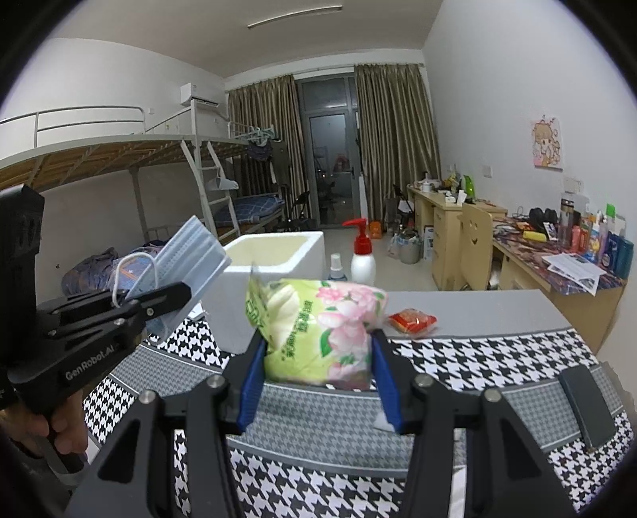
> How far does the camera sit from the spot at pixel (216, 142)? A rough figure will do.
Around 2.0 m.
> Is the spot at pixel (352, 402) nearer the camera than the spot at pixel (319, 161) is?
Yes.
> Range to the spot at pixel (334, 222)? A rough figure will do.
Around 4.1 m.
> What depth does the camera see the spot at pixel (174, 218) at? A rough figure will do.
Around 2.6 m.
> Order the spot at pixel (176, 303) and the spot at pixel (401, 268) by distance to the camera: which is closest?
The spot at pixel (176, 303).
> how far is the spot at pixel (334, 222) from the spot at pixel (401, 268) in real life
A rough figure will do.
Around 1.9 m.
